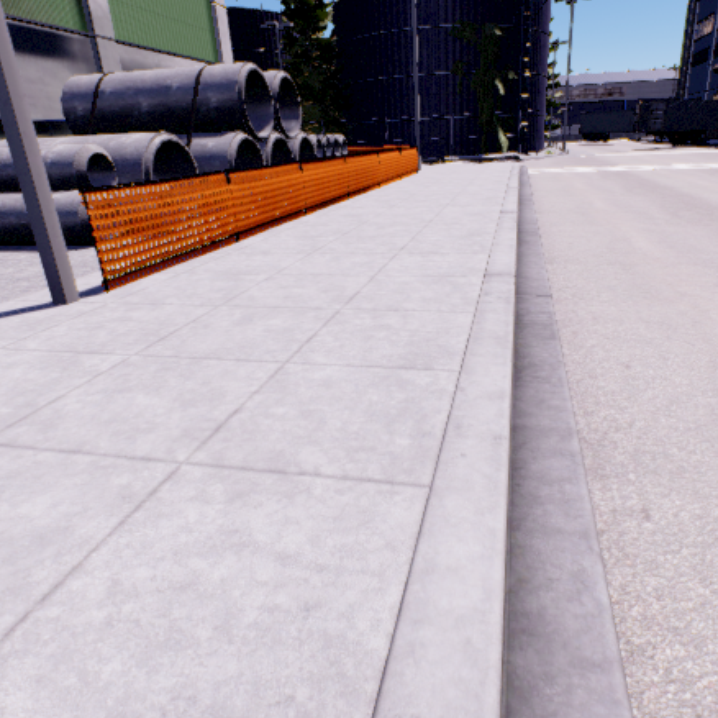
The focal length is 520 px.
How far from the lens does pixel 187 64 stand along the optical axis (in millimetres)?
21992

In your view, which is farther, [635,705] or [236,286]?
[236,286]

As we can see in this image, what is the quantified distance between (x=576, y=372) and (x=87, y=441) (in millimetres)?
3266

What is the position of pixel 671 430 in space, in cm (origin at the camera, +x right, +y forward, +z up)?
(191, 307, -43)

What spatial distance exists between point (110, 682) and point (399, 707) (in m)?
0.86

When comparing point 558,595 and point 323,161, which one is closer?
point 558,595

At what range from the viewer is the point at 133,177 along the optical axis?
11703 millimetres

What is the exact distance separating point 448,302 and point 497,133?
40534 millimetres

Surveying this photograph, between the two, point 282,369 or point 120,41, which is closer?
point 282,369

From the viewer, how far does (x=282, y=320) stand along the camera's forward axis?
472cm

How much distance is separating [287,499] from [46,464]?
134 cm

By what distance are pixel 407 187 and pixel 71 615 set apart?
15888 mm

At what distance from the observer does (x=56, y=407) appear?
3434mm

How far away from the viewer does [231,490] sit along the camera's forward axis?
2.48 m

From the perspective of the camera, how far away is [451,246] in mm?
7289

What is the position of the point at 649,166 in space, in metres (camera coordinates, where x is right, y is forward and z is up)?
(13.83, 23.37, 9.15)

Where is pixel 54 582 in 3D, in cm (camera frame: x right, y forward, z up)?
(-110, 206, -81)

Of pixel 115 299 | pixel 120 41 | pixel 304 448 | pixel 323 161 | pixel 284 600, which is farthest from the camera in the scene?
pixel 120 41

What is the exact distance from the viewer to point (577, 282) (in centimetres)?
614

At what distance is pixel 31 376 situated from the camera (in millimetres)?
3938

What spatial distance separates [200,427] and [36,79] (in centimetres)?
1727

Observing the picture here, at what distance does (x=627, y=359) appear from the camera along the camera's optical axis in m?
4.04

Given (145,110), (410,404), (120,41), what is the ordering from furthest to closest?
(120,41) → (145,110) → (410,404)
